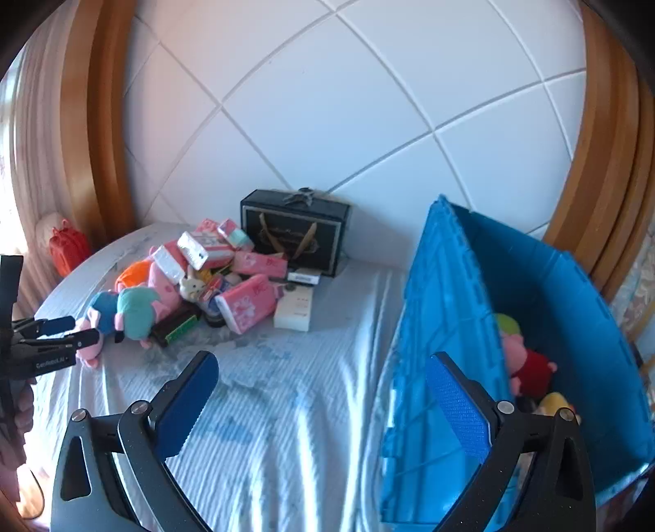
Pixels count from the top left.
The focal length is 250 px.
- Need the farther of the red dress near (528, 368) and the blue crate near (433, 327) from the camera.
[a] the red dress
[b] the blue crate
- a
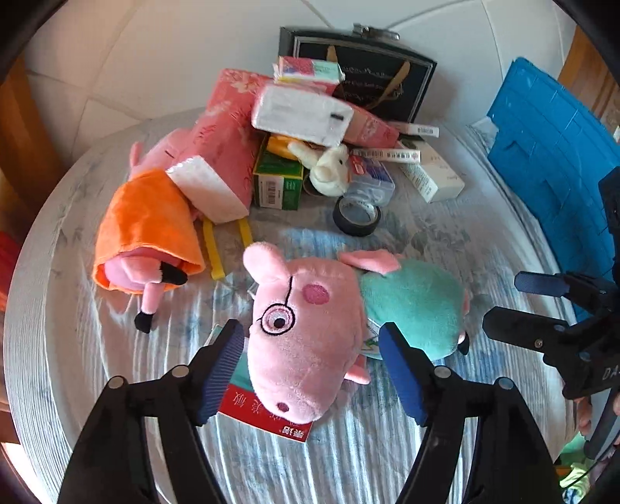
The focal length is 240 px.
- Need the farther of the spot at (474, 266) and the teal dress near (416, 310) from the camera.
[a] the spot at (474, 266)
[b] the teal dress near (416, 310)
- a
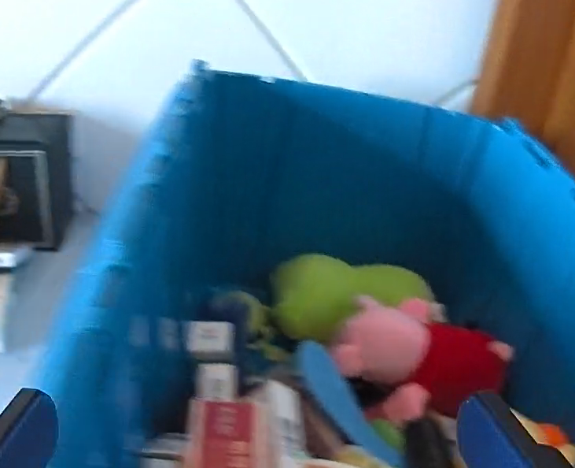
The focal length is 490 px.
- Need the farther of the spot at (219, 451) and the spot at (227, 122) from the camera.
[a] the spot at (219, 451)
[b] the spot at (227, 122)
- b
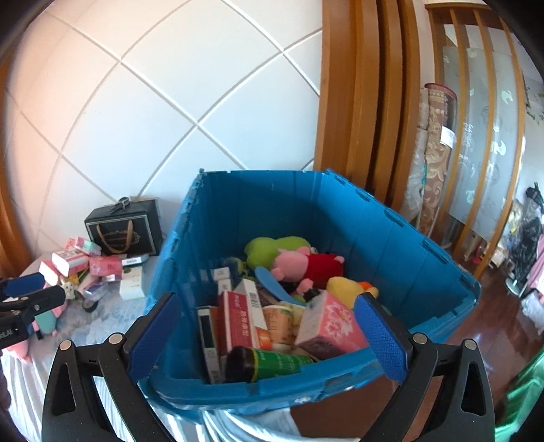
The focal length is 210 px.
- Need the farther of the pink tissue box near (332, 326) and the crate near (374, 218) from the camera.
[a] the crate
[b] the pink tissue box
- a
